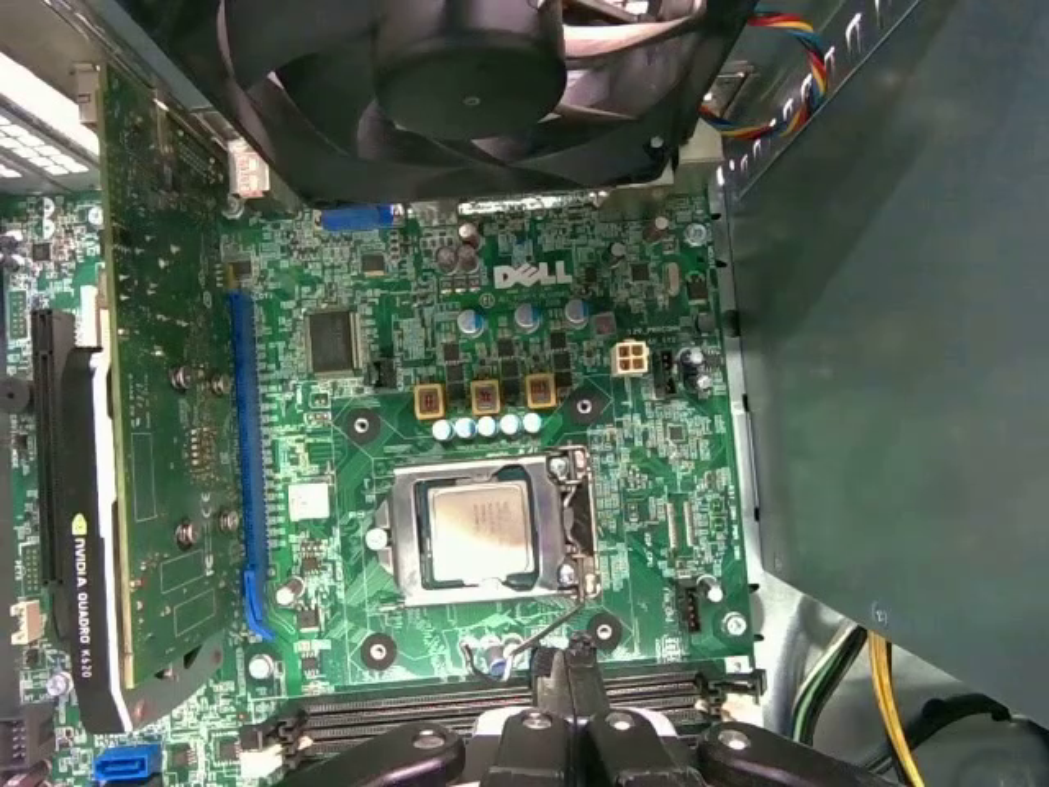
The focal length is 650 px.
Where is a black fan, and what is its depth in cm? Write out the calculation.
Pixel: (381, 99)
Edge pixels: (217, 101), (700, 101)
Size in the image = 700 - 217 = 483 px
Actual size ≈ 9.5 cm
Depth = focal length * actual size / size in the image = 650 * 9.5 / 483 = 12.8 cm
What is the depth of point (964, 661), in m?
0.122
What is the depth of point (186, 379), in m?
0.171
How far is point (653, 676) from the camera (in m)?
0.211
